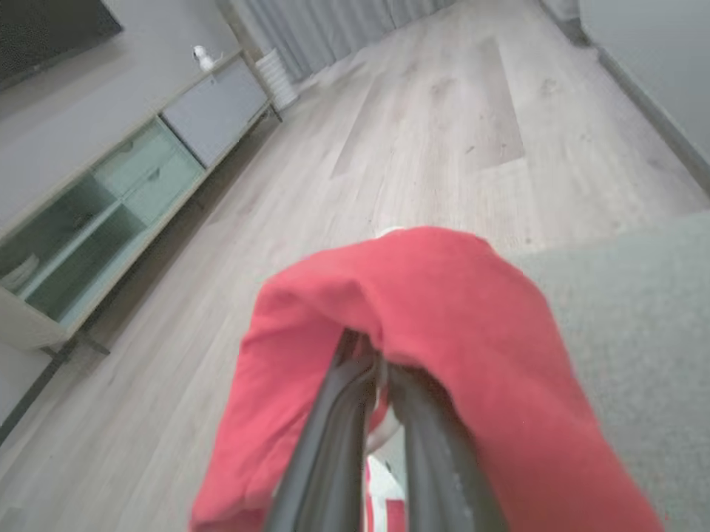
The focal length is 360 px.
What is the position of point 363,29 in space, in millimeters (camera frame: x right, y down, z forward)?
(75, -1978, 3065)

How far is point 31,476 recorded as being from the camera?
1047 millimetres

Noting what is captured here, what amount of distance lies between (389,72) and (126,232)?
1.652 m

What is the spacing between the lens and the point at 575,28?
119.1cm

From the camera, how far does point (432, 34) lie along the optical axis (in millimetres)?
2339

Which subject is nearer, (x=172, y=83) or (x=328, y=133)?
(x=328, y=133)

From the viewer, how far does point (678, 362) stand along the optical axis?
146mm

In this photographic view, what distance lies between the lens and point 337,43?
3184 mm

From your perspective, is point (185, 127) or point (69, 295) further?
point (185, 127)

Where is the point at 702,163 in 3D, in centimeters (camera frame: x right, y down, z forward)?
(55.8, -16.7, 53.0)

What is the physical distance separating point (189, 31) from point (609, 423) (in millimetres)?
3087

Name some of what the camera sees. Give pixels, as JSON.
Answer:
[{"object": "low glass-fronted cabinet", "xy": [85, 214]}, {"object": "garment", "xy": [470, 332]}]

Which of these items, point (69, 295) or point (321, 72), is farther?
point (321, 72)

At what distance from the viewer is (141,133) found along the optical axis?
1.657m

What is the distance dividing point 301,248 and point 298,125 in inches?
55.03

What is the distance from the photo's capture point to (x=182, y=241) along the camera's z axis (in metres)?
1.839

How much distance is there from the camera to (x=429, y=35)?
2.349 metres

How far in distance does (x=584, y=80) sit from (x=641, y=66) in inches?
17.31
